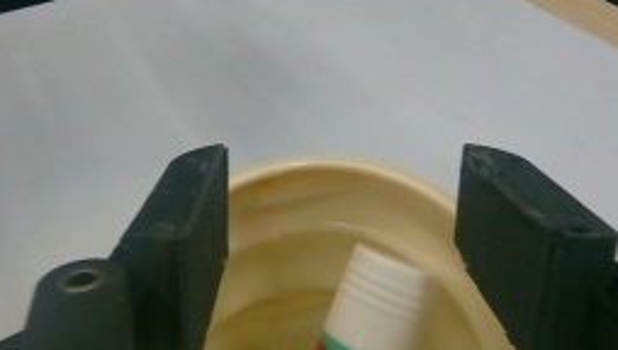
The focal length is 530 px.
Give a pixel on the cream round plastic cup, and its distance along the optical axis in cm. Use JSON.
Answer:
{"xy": [293, 217], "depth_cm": 15.7}

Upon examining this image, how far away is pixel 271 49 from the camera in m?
0.357

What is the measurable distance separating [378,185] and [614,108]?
240 millimetres

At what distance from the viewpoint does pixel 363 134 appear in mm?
299

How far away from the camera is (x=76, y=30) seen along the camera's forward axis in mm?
369

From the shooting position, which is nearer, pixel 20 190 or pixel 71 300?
pixel 71 300

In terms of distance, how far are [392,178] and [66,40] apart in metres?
0.302

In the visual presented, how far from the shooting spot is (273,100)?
0.319 metres

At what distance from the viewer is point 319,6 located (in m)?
0.402

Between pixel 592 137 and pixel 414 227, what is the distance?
0.657ft

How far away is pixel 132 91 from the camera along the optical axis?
32.2cm

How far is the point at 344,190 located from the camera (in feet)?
0.508

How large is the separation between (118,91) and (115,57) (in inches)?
1.50

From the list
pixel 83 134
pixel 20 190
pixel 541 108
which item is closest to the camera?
pixel 20 190

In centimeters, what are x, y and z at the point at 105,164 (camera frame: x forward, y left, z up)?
(27.8, 10.8, 0.6)

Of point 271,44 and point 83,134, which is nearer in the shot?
point 83,134

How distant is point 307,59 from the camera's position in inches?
13.81

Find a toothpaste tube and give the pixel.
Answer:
[366,348]

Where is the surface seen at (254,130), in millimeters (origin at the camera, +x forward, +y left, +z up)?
(300, 31, 26)
